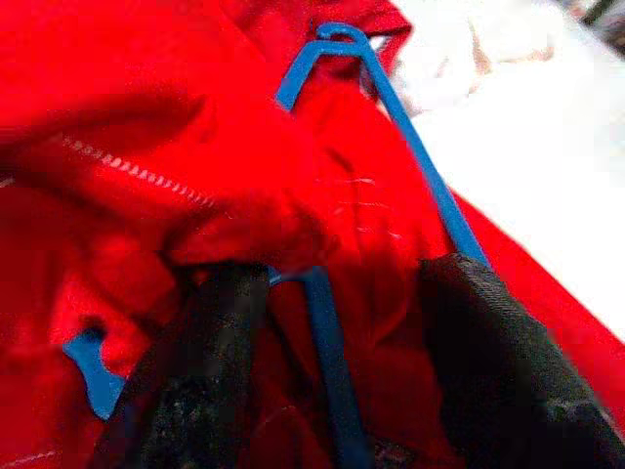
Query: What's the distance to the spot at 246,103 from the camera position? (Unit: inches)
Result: about 3.3 in
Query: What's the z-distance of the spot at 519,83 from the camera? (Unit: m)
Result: about 0.330 m
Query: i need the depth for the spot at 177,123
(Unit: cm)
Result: about 7.2 cm
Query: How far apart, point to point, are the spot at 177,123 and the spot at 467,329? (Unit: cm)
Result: about 6.7 cm
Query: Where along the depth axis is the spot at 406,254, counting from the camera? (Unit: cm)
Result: about 10.6 cm
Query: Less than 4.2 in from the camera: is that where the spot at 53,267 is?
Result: yes
